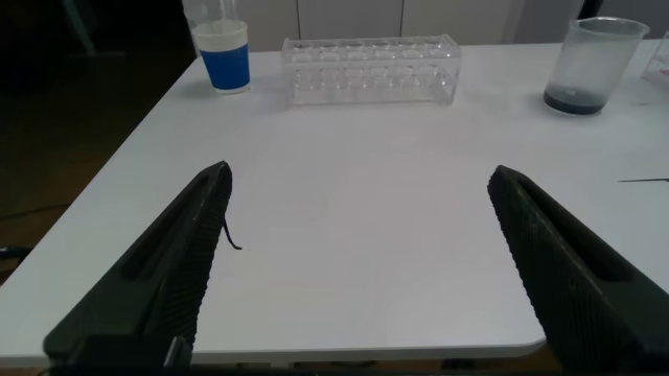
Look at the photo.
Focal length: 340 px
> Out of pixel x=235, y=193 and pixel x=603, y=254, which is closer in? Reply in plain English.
That would be pixel x=603, y=254.
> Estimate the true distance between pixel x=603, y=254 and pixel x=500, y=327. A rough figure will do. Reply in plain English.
About 18 cm apart.
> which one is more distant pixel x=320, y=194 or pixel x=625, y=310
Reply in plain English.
Pixel x=320, y=194, it's more distant.
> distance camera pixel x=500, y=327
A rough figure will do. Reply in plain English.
Maybe 23 cm.
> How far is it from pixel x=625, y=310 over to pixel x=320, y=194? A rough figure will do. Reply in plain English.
It's about 28 cm.
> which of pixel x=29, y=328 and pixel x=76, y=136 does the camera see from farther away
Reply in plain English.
Pixel x=76, y=136 sits farther back.
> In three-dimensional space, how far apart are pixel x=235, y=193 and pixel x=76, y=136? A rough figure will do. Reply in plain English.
Best guess: 208 cm.
